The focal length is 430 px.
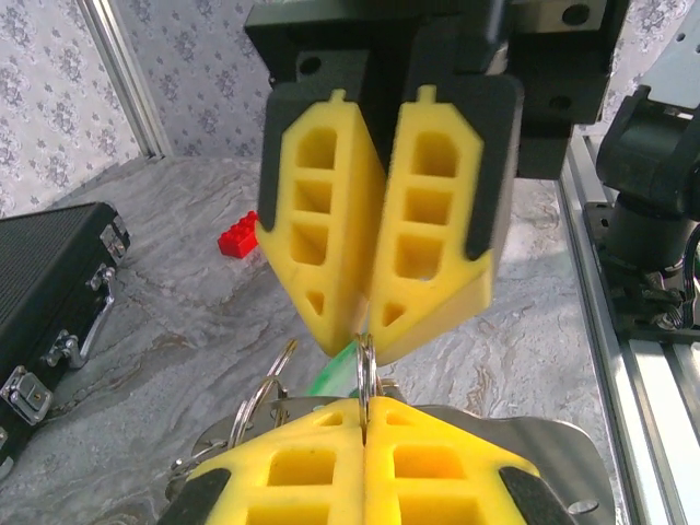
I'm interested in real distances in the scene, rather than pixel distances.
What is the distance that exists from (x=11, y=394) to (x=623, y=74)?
2.464 ft

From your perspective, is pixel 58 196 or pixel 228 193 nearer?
pixel 228 193

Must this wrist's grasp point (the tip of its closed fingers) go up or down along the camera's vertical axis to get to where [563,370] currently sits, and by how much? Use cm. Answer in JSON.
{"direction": "down", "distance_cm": 4.5}

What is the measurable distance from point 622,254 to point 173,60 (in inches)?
29.45

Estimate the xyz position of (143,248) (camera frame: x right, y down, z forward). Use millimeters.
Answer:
(-258, -18, 521)

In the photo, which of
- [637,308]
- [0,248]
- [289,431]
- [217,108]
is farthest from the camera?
[217,108]

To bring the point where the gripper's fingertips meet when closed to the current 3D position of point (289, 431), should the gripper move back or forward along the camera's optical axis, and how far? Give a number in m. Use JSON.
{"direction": "back", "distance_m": 0.017}

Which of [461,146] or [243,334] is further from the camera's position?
[243,334]

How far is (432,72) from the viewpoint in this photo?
0.320ft

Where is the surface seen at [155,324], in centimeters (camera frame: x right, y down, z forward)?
(-19.1, 5.9, 41.0)

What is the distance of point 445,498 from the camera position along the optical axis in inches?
2.29

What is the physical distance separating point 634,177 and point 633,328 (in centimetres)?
11.7

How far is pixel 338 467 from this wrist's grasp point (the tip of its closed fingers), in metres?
0.03

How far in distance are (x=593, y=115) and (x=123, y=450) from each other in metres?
0.35

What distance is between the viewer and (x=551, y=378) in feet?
1.03

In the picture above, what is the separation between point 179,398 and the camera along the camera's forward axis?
0.34m

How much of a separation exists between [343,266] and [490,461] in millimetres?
56

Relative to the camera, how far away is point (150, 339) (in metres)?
0.39

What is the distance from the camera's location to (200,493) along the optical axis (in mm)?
58

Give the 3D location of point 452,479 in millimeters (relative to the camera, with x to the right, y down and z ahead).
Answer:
(15, 34, 67)

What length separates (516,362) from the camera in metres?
0.33

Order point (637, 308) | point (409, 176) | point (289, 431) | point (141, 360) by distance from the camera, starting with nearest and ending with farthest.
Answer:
point (289, 431)
point (409, 176)
point (637, 308)
point (141, 360)

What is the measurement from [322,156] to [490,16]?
0.05m

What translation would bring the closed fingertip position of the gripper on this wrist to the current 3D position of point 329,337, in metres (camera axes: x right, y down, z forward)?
(-0.008, -0.017, 0.013)

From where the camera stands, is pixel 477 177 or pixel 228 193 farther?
pixel 228 193

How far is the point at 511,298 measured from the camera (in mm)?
385

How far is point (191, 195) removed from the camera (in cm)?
62.5
